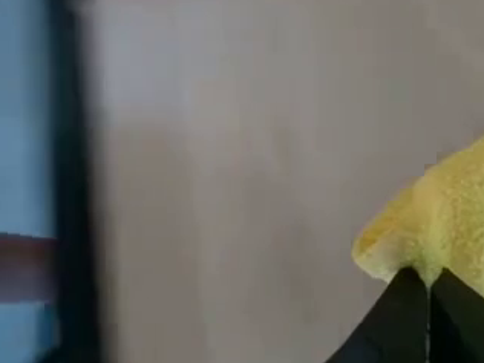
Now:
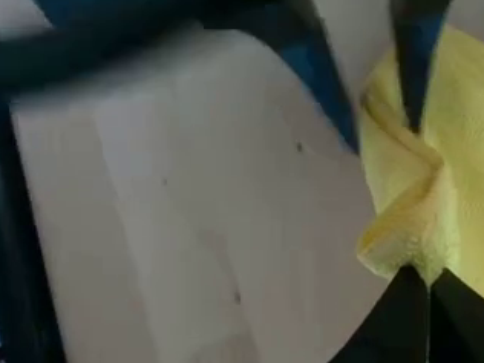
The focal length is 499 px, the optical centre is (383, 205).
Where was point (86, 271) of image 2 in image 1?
[140, 274]
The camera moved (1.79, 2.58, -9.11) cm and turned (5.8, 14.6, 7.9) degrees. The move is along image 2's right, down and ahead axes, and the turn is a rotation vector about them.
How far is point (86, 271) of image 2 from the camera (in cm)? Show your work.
In image 1: (140, 274)
Lens distortion: small
Corrected for the turn = (140, 274) rotated by (-5.8, -14.6, -7.9) degrees = (-34, 394)
Disparity in y = 394 - 271 = 123 px
Pixels from centre = 394 - 205 = 189 px
Depth = (focal length × move down - pixels from centre × move ahead) / disparity = (499 × 2.58 - 189 × (-9.11)) / 123 = (1287.42 - (-1721.79)) / 123 = 3009.21 / 123 = 24.5 cm
